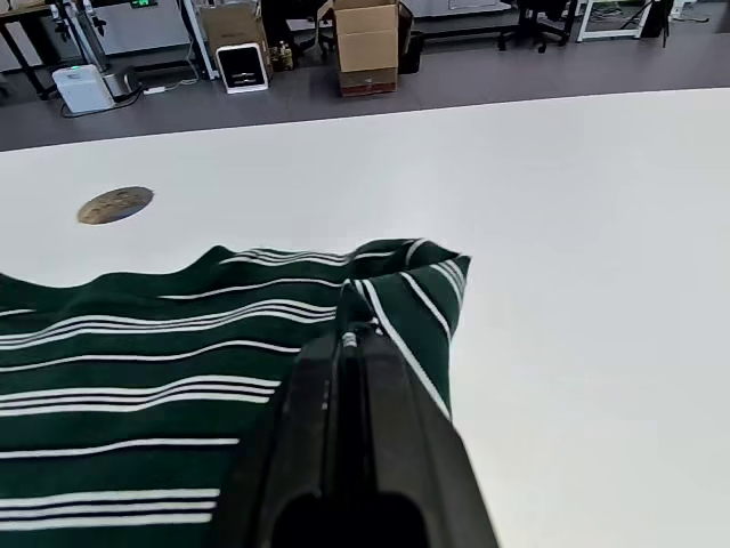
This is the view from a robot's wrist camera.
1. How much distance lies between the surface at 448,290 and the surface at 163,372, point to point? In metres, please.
Approximately 0.141 metres.
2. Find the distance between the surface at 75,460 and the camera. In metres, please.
It's roughly 0.141 metres from the lens.
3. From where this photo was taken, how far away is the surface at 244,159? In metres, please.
It's 0.332 metres away.
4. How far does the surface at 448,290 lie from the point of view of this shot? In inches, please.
It's 5.6 inches away.
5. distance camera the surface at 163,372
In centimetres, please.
Roughly 17.0 centimetres from the viewpoint.
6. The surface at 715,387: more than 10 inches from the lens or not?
no
